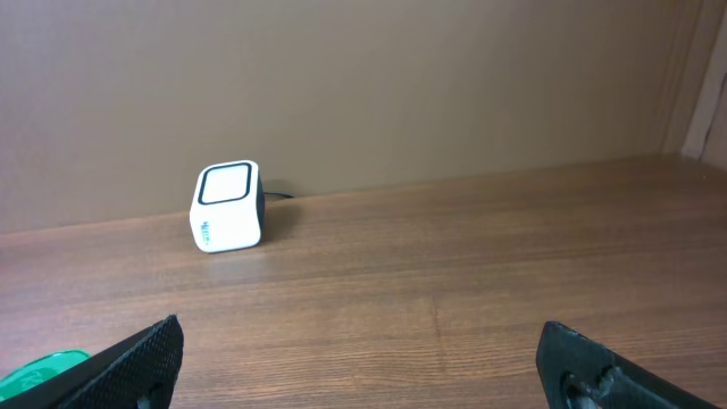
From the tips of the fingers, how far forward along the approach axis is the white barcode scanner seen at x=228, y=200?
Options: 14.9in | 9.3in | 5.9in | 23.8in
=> 14.9in
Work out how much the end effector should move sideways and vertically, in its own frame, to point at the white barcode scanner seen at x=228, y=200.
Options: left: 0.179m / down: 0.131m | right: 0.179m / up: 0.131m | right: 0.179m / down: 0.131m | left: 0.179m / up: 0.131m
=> left: 0.179m / down: 0.131m
